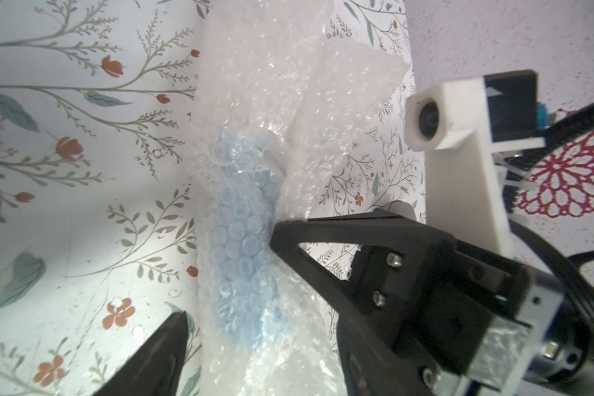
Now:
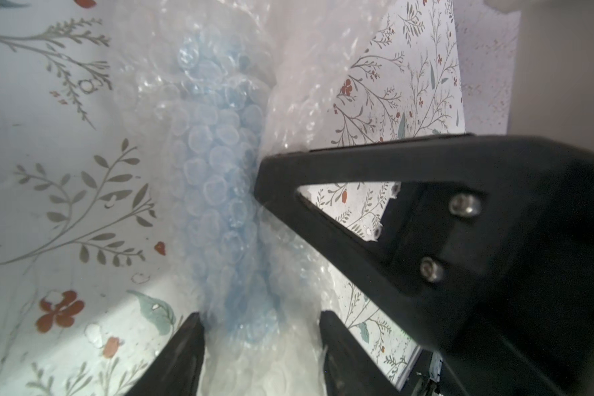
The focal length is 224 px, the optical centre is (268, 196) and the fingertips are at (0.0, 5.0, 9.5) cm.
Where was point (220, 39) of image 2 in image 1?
[255, 142]
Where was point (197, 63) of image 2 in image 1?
[240, 155]
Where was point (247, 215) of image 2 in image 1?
[268, 260]
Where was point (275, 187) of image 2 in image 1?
[284, 243]
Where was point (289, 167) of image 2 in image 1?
[294, 231]
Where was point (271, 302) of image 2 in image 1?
[278, 321]
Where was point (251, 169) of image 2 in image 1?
[270, 229]
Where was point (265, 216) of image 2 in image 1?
[276, 260]
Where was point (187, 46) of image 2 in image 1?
[236, 147]
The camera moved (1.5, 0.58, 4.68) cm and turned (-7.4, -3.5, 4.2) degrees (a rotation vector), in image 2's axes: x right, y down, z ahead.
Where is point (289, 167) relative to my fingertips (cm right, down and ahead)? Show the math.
In image 1: (294, 231)
Lens distortion: small, but non-square pixels can throw off triangulation
Depth by eye ≈ 8.1 cm
Right of the camera = (x - centre x) × depth / focal length = (289 - 268) × 8.1 / 224 = 0.8 cm
Down from the camera = (y - centre y) × depth / focal length = (167 - 196) × 8.1 / 224 = -1.0 cm
Offset = (right, down, depth) - fingertips = (0.8, -1.0, 8.1) - (0.0, 5.0, 9.5) = (0.8, -6.0, -1.4) cm
Would the fingertips close on that exact spot? no
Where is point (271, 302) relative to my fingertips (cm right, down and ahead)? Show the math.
In image 1: (278, 321)
Lens distortion: small, but non-square pixels can throw off triangulation
Depth by eye ≈ 9.6 cm
Right of the camera ≈ 0.1 cm
Down from the camera ≈ 4.3 cm
Offset = (right, down, depth) - fingertips = (0.1, 4.3, 9.6) - (0.0, 5.0, 9.5) = (0.1, -0.7, 0.1) cm
Would the fingertips close on that exact spot? yes
